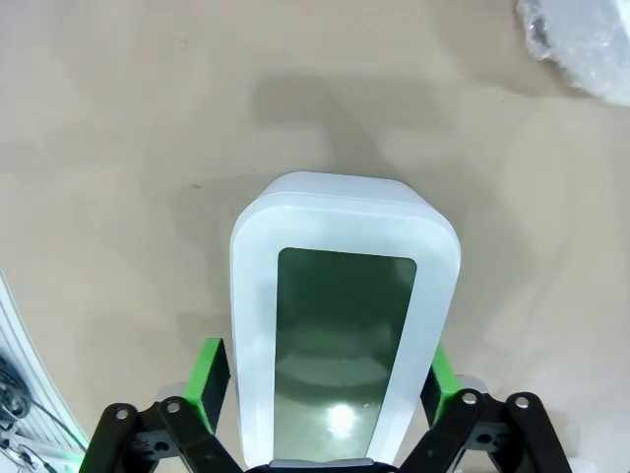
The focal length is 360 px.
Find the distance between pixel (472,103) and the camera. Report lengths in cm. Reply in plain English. 12.6 centimetres or so.
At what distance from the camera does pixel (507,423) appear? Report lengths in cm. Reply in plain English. Close to 8.5 centimetres.
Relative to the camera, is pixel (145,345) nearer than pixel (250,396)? no
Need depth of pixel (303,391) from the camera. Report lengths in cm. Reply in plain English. That's 12.2 centimetres.
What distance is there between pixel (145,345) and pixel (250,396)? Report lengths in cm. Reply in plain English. 8.7 centimetres or so.
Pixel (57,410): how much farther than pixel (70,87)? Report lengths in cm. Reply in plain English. Pixel (57,410) is farther by 28.4 centimetres.
